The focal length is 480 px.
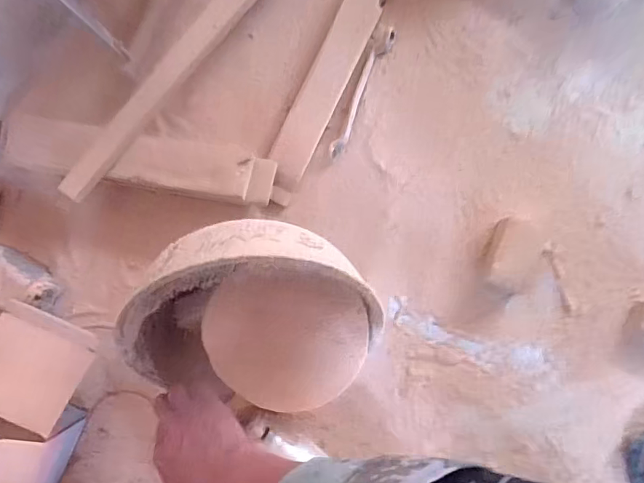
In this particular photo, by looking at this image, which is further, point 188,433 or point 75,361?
point 75,361

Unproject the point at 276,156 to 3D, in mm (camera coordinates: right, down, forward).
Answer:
(-60, -112, 638)

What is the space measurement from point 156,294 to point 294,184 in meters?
0.271

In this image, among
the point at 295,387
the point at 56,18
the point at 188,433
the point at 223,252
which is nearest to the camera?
the point at 223,252

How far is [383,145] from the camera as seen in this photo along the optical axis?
2.128 feet

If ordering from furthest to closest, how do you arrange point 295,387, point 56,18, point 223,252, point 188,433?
point 56,18, point 295,387, point 188,433, point 223,252

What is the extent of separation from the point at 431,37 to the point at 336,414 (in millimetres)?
513

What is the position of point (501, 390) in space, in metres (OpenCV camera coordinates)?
(0.228, 0.190, 0.634)

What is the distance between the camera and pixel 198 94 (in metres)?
0.644

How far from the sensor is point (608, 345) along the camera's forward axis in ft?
2.063

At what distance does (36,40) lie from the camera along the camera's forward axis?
59.2 cm

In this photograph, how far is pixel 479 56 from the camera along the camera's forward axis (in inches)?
25.99

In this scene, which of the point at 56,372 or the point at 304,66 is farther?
the point at 304,66

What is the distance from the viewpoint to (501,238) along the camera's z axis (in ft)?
2.074

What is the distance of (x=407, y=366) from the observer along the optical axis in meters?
0.633

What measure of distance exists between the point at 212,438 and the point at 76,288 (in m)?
0.318

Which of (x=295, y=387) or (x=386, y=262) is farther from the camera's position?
(x=386, y=262)

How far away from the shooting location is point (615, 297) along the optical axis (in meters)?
0.636

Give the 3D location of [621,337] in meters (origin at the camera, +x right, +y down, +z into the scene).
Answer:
(0.371, 0.119, 0.628)

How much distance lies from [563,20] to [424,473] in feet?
2.040

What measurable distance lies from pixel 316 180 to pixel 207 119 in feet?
0.551

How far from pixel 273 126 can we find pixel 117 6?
0.277 m

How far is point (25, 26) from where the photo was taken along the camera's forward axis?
1.858 ft
